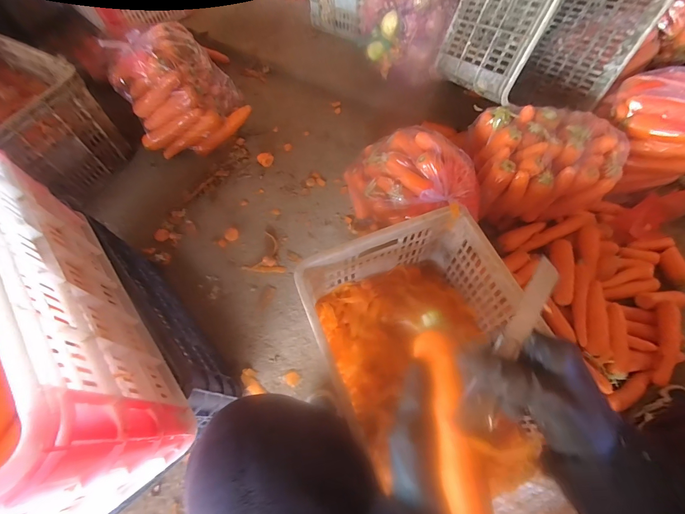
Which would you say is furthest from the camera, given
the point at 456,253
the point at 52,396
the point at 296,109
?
the point at 296,109

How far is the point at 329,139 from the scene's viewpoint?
1.142 meters

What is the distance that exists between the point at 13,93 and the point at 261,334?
1.127 meters

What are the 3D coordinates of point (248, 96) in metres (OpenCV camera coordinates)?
(-0.373, -0.638, 1.324)

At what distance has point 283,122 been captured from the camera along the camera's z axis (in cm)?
123.4

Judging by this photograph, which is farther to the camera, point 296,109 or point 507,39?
point 296,109

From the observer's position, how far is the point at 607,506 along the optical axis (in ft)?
0.903

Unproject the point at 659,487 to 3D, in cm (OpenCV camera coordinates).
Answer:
(23.3, 16.9, 24.4)

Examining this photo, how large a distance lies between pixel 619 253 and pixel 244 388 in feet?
3.400

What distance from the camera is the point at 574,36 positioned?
0.995 m

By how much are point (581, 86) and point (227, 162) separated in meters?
1.109

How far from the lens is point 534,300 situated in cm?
28.9

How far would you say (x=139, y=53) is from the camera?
3.167 feet

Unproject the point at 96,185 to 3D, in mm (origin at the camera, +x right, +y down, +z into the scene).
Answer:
(-823, -241, 1113)

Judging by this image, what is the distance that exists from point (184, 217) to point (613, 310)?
1.196m

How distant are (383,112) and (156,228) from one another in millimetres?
847

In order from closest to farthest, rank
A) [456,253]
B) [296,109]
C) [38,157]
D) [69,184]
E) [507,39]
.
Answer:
[456,253]
[507,39]
[38,157]
[69,184]
[296,109]

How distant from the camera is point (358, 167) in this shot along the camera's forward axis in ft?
2.691

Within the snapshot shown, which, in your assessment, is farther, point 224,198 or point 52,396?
point 224,198

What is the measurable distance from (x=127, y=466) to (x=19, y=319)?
214 millimetres

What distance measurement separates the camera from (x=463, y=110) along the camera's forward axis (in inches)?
47.35

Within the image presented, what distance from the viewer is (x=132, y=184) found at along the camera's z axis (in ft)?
3.733

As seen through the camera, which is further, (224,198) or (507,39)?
(224,198)
